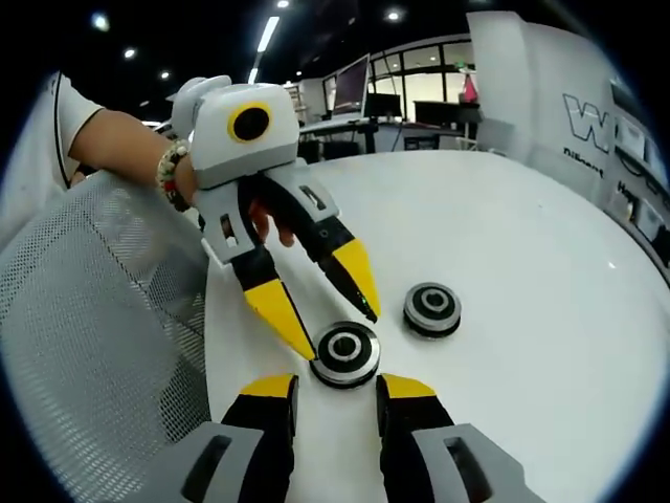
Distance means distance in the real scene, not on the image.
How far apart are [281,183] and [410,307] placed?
0.390ft

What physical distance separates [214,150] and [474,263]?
0.772 ft

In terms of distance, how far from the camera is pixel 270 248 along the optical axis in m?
0.24

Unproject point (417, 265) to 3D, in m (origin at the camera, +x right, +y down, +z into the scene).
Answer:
(0.074, -0.001, 0.197)

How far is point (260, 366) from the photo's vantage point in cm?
13.2

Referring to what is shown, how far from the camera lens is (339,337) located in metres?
0.12

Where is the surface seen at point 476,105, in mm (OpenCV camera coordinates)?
(1420, -1653, 1458)

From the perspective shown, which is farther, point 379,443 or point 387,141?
point 387,141

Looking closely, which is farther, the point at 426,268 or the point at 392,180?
the point at 392,180

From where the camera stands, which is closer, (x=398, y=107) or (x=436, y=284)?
(x=436, y=284)

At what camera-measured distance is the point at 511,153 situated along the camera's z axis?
141.3cm

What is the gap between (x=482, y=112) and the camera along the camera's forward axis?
1483 mm

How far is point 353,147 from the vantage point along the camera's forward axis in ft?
7.21

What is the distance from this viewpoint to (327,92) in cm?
413.4

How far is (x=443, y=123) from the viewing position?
234.2 centimetres

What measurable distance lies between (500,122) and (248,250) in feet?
8.19

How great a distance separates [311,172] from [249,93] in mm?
426
